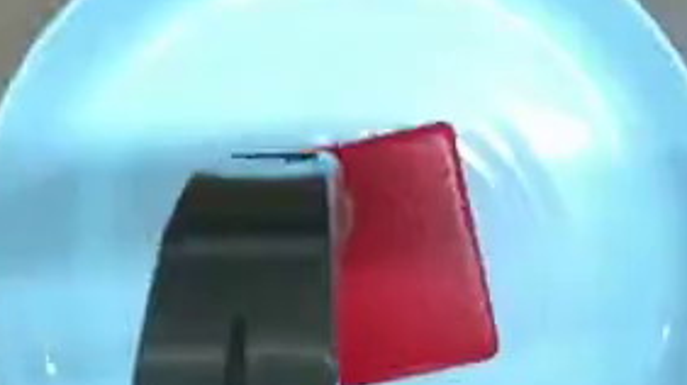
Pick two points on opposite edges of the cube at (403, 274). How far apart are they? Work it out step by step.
Real size ≈ 4.8 cm
Opposite edges: (378, 138), (422, 373)
Apparent size = √((422 − 378)² + (373 − 138)²) = 239 px
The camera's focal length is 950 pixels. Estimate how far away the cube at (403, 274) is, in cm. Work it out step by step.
Distance from the camera = focal length × real size / apparent size = 950 × 4.8 / 239 = 19.1 cm
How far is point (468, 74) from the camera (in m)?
0.233
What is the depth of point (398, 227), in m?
0.191
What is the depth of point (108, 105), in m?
0.230
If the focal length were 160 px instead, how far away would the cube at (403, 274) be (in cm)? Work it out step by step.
Distance from the camera = focal length × real size / apparent size = 160 × 4.8 / 239 = 3.2 cm
